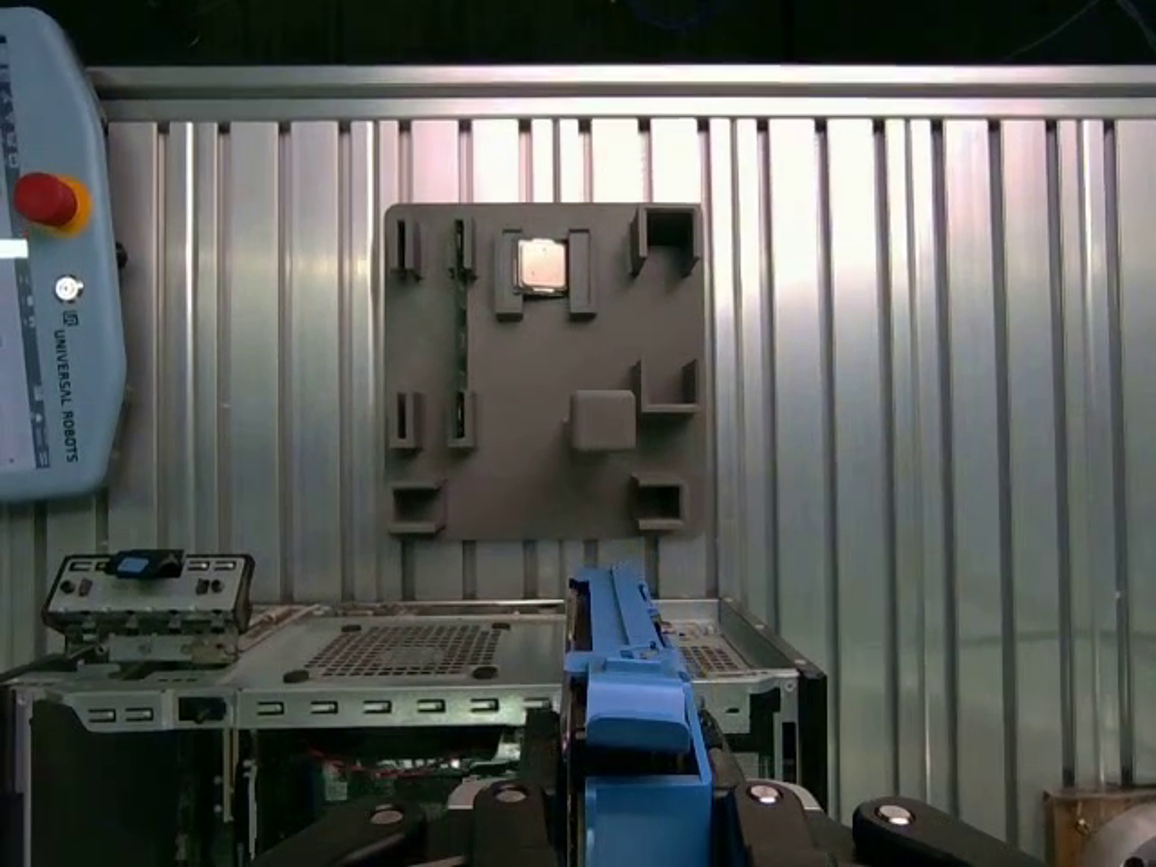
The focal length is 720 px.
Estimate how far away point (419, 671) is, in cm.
31.3
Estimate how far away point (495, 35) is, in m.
1.28
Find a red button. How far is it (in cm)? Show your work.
Location: (46, 199)
Edge pixels: (42, 225), (50, 174)
Size in pixels = √((50 − 42)² + (225 − 174)²) = 52 px
Real size ≈ 3.0 cm
Distance from the camera = focal length × real size ÷ size in pixels = 720 × 3.0 ÷ 52 = 41.5 cm
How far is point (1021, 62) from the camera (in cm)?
131.4
